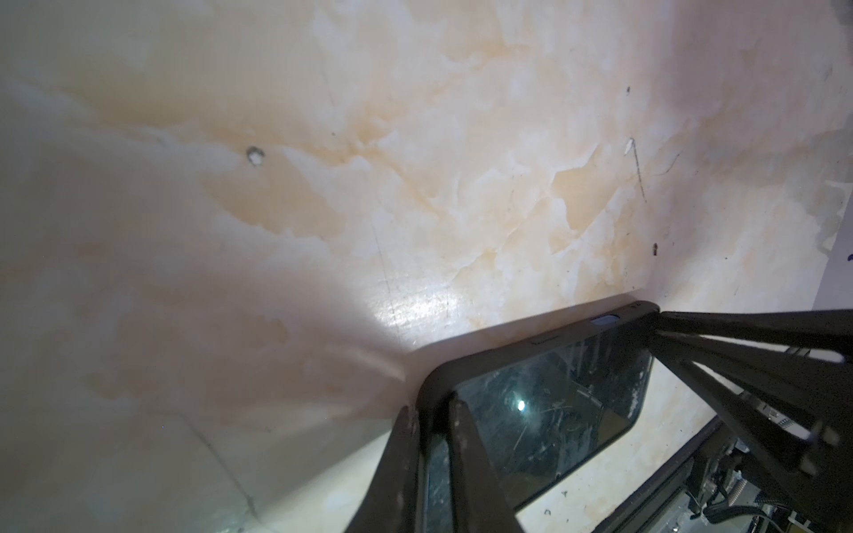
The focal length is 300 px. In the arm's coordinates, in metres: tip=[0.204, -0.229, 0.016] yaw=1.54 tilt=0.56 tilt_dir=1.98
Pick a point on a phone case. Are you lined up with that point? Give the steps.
Phone case: pixel (498, 359)
Going straight down, the gripper lands at: (428, 426)
Error right in the image ≈ 0.030 m
Error up in the image ≈ 0.012 m
Image right, in the arm's axes = (cos(yaw), sin(yaw)) = (cos(1.54), sin(1.54)) = (0.031, 1.000)
Image up, in the arm's axes = (-sin(yaw), cos(yaw)) = (-1.000, 0.031)
Move = error right × image right + error up × image up = 0.030 × (0.031, 1.000) + 0.012 × (-1.000, 0.031) = (-0.011, 0.030) m
Goal = tip + move = (0.204, -0.229) + (-0.011, 0.030) = (0.193, -0.199) m
Length of the move = √((-0.011)² + 0.030²) = 0.032 m
Lined up (within 0.02 m)? 0.032 ≥ 0.02, so no
